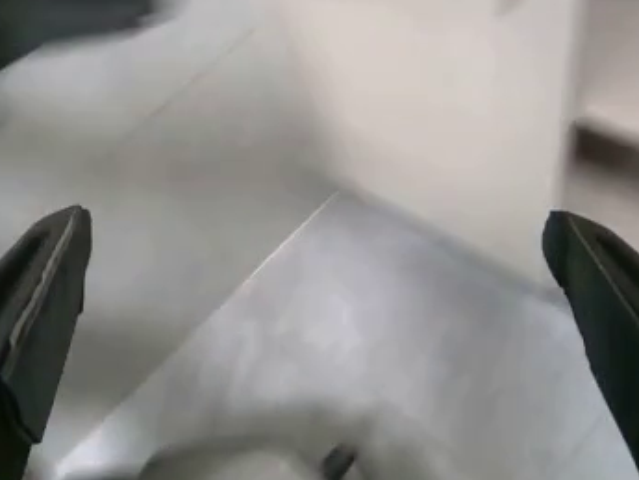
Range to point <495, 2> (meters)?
0.504 meters

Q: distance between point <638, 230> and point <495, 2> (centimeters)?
47.0 centimeters

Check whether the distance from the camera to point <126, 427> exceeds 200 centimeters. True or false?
false

